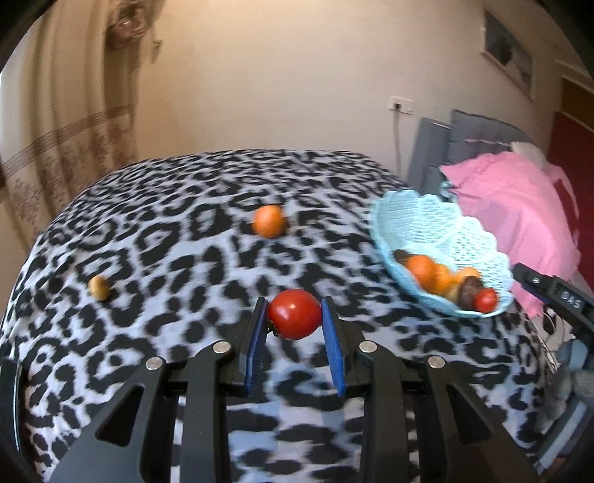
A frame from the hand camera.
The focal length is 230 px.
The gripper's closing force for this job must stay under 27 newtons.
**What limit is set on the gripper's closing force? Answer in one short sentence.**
The closing force must stay under 27 newtons.

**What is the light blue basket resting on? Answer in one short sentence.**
The light blue basket is on the table covered with a black and white animal-print cloth.

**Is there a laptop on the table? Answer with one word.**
No

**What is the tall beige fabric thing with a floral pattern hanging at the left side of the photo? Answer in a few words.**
A curtain

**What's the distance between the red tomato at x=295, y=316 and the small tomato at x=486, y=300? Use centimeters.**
Roughly 20.1 cm

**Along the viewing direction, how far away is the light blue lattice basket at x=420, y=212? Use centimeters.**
Roughly 31.3 cm

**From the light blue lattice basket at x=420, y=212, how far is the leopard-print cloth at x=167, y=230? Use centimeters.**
Roughly 36.8 cm

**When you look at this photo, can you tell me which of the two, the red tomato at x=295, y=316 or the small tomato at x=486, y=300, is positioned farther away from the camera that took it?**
The small tomato

